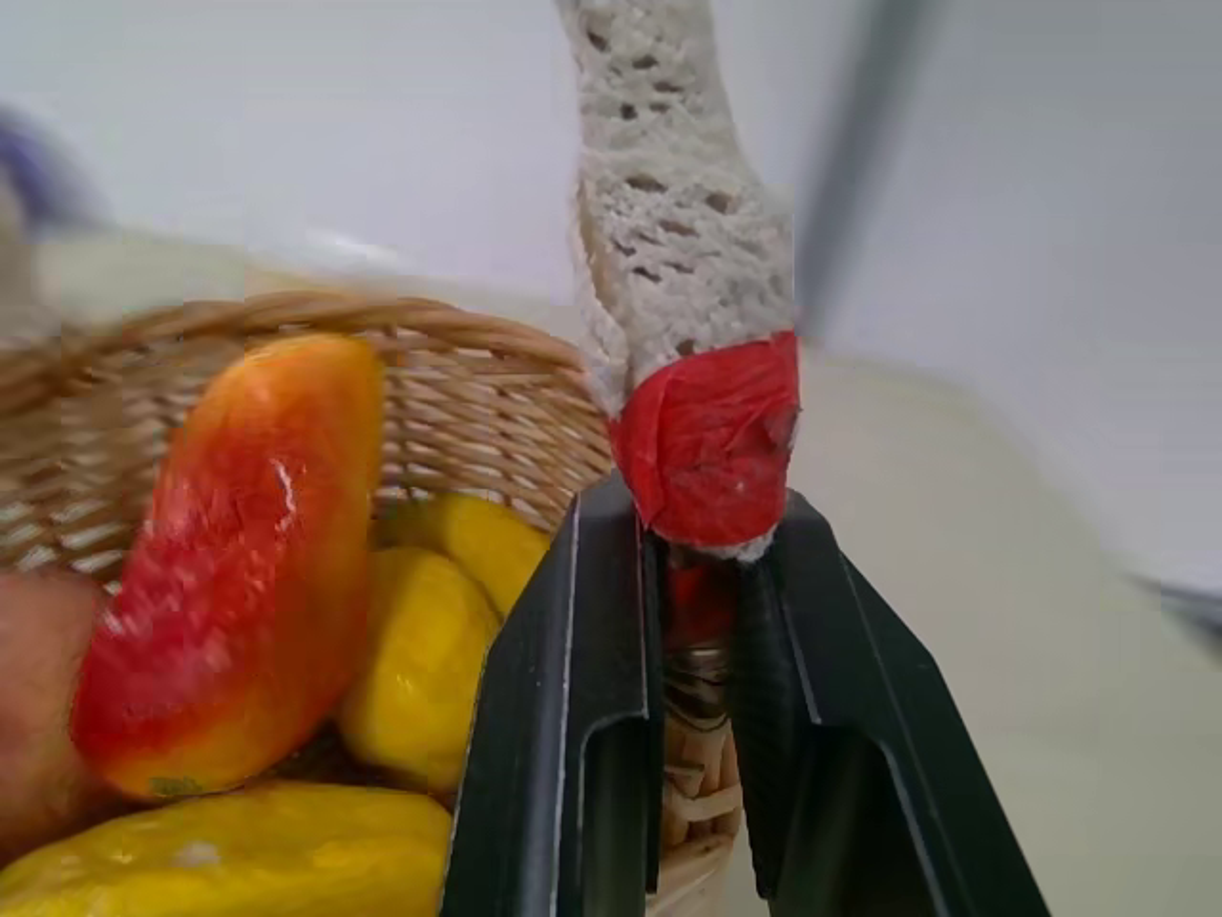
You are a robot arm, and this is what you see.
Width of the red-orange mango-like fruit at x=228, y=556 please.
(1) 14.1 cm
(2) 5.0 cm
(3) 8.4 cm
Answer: (2)
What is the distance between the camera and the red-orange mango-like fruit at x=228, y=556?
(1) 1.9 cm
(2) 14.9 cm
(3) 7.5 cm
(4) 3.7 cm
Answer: (2)
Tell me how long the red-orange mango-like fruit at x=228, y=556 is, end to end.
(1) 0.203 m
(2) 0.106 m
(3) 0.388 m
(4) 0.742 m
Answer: (2)
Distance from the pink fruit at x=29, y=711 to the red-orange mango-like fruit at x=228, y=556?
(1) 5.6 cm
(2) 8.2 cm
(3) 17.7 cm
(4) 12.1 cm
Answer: (1)
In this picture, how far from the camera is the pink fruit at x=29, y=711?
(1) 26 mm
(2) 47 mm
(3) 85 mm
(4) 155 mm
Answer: (4)
